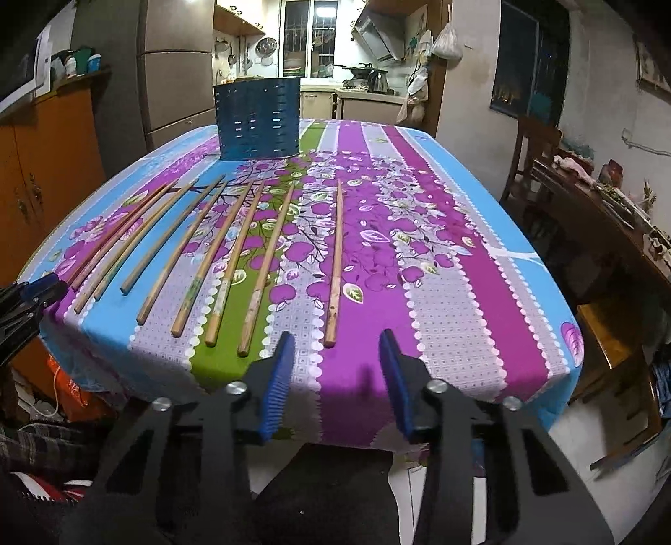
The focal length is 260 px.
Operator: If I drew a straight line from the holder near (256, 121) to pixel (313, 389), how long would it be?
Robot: ~39.2 cm
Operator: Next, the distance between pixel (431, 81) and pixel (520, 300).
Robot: ~159.5 cm
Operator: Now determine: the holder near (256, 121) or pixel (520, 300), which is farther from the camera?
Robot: the holder near (256, 121)
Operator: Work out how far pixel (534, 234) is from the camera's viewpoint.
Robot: ~142.8 cm
